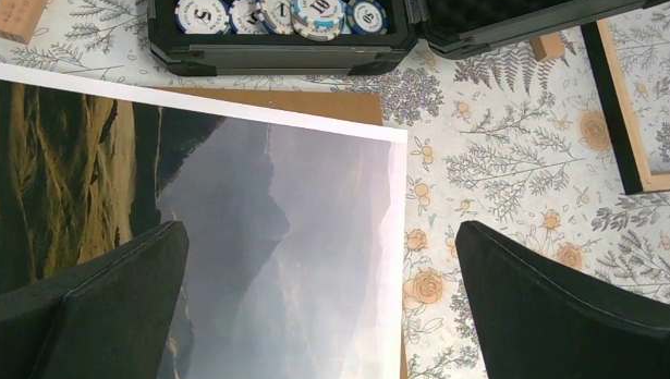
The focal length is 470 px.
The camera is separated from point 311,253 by 0.368 m.
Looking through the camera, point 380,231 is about 0.386 m away.
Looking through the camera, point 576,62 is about 0.488 m away.
